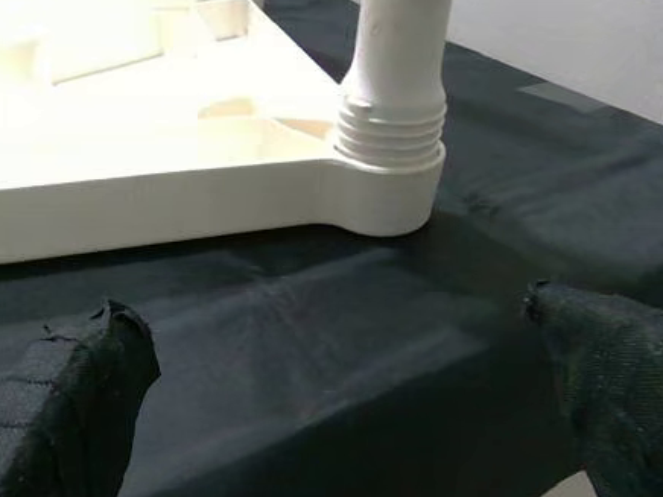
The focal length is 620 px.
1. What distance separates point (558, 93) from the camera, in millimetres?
Maybe 532 millimetres.
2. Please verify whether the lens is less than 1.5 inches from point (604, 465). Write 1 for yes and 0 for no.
0
